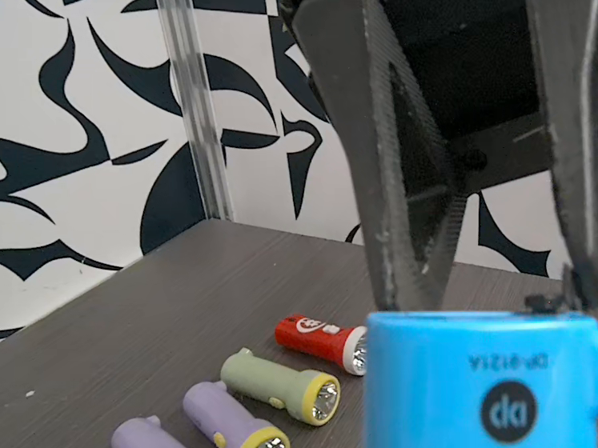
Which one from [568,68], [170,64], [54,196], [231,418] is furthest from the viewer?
[170,64]

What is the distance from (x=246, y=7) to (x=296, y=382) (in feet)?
1.846

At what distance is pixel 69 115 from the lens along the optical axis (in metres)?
0.834

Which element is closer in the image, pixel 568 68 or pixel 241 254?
pixel 568 68

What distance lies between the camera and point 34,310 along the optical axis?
2.668 ft

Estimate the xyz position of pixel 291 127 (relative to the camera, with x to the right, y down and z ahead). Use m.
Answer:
(0.000, -0.141, 0.912)

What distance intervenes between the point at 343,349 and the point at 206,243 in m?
0.403

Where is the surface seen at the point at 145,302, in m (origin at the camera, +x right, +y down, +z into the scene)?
(-0.183, 0.099, 0.781)

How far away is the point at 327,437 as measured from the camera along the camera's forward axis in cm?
51.1

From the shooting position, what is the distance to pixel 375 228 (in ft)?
0.343

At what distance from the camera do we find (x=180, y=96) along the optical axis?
0.978m

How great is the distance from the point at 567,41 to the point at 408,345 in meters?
0.066

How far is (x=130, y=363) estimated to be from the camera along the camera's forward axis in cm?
66.7

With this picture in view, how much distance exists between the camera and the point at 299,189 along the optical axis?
951 mm

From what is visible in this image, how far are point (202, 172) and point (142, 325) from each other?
352mm

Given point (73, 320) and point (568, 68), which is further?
point (73, 320)

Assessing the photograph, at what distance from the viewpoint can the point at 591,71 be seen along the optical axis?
92mm

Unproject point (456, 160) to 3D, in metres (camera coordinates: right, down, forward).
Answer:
(0.049, -0.019, 0.162)

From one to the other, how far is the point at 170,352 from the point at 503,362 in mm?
641

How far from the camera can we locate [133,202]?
0.928 m

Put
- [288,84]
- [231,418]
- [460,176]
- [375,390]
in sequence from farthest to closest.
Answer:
[288,84], [231,418], [460,176], [375,390]

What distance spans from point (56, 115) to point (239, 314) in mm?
332
